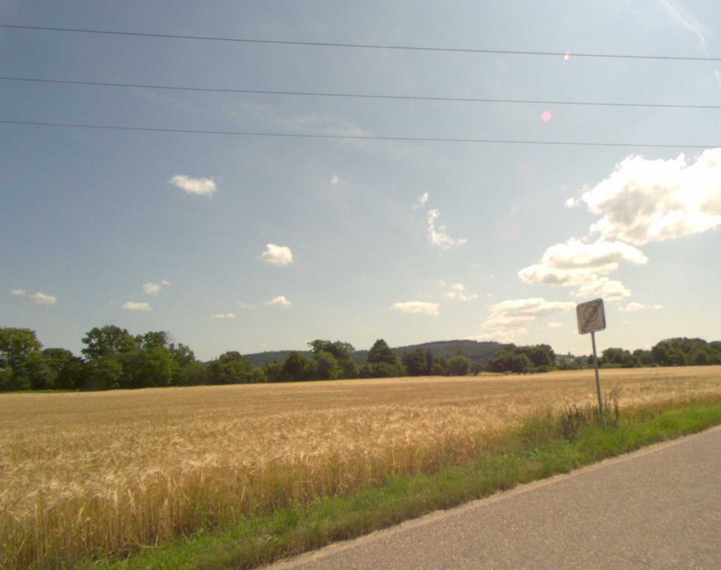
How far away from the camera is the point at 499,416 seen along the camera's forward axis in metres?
10.6

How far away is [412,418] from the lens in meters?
9.88

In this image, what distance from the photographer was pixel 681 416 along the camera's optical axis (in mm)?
9639

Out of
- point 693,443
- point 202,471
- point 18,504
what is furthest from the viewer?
point 693,443

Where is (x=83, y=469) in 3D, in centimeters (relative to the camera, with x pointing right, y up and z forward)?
(-345, -241, 634)

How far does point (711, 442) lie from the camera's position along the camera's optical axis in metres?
7.25

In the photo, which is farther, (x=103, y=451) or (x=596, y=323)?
(x=596, y=323)

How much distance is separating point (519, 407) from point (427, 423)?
4355mm

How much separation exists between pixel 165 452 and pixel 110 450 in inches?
41.7

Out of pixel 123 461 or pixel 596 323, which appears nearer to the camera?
pixel 123 461

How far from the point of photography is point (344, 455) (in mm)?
6560

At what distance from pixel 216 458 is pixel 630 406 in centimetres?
978

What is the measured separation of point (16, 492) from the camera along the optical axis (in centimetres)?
549

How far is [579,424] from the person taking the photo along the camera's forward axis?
753 cm

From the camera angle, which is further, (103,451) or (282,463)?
(103,451)

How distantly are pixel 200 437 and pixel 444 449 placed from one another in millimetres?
4755

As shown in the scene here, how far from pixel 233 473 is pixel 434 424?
4456 millimetres

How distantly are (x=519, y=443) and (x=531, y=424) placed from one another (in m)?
0.59

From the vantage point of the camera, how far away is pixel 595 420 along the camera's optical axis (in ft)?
25.1

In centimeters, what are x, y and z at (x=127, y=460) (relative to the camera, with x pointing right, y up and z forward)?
(-310, -244, 665)

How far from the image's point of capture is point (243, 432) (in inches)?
346

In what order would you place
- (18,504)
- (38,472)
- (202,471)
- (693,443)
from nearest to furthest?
(18,504), (202,471), (38,472), (693,443)

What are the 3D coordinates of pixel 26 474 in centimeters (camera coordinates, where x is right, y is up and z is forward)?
(-416, -248, 648)
